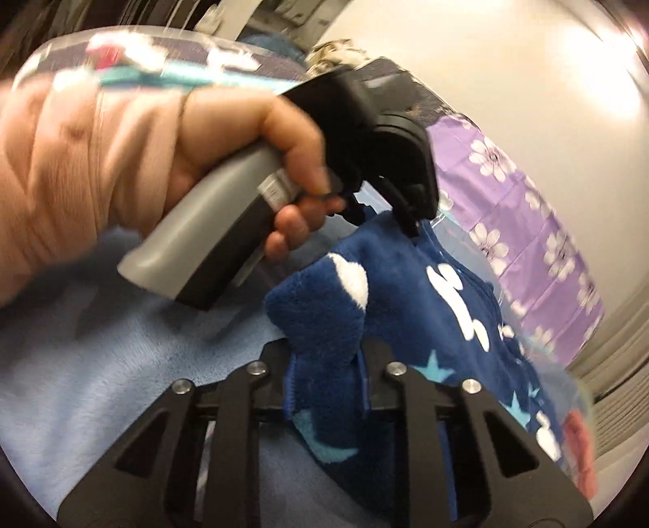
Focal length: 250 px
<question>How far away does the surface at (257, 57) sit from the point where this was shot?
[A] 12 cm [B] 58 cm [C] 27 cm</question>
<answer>B</answer>
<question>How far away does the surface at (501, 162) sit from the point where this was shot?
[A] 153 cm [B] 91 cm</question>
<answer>B</answer>
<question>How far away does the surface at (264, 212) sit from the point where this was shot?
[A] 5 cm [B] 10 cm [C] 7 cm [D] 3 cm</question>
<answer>B</answer>
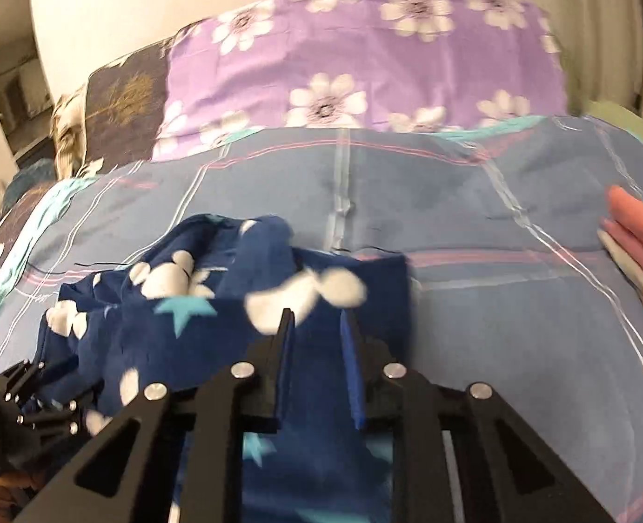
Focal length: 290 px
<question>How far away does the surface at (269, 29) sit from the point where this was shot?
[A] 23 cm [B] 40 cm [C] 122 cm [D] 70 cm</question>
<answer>D</answer>
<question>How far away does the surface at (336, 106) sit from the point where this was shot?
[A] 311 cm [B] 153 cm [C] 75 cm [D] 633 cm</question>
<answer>C</answer>
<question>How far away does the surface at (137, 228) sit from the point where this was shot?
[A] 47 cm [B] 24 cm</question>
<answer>A</answer>
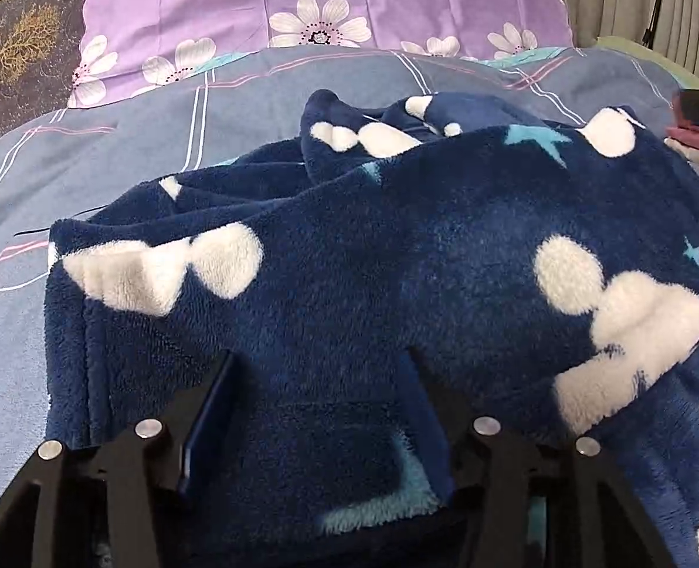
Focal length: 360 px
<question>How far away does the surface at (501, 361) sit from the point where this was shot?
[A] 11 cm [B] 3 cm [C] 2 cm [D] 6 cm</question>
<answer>A</answer>
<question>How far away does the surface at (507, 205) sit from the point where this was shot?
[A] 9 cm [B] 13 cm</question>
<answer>B</answer>
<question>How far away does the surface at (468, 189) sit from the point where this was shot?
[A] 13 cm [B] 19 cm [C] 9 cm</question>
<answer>A</answer>
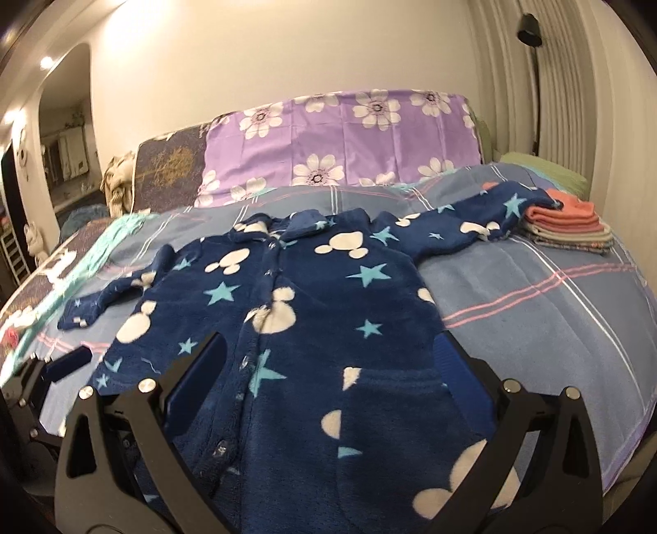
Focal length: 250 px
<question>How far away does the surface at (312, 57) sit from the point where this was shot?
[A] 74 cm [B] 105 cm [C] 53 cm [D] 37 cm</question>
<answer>B</answer>
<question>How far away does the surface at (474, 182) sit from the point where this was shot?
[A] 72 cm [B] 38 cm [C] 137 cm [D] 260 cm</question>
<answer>A</answer>
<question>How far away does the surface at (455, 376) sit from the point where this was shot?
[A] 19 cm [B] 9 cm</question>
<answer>B</answer>
